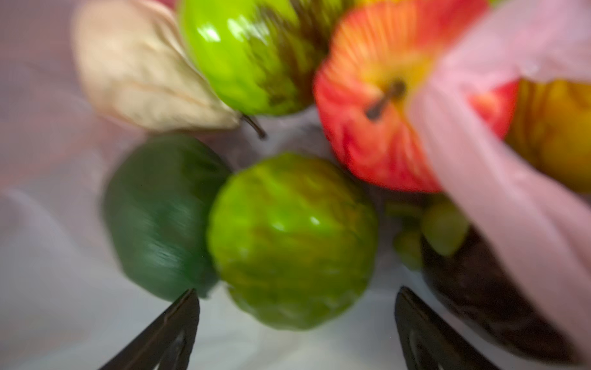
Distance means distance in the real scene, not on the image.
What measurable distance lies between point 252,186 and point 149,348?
54 mm

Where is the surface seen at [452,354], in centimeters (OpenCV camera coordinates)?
(4.4, 4.5, 6.3)

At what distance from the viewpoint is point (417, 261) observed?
0.344ft

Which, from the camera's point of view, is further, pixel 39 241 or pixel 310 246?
pixel 39 241

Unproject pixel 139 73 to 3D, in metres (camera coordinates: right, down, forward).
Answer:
(-0.071, -0.048, 0.097)

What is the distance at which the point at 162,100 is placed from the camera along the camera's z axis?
0.338 ft

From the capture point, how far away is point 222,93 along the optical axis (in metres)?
0.10

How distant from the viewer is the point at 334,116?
2.76 inches

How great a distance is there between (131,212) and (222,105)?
0.205 feet

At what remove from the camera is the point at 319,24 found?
8.1 centimetres

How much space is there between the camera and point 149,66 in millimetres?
97

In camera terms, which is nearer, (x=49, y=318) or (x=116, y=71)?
(x=116, y=71)

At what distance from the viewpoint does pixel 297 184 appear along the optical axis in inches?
3.05

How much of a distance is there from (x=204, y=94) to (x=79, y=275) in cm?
20.0

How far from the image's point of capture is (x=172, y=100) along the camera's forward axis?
0.342 ft

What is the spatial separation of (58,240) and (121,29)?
204 mm

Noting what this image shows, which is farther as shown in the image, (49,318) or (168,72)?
(49,318)
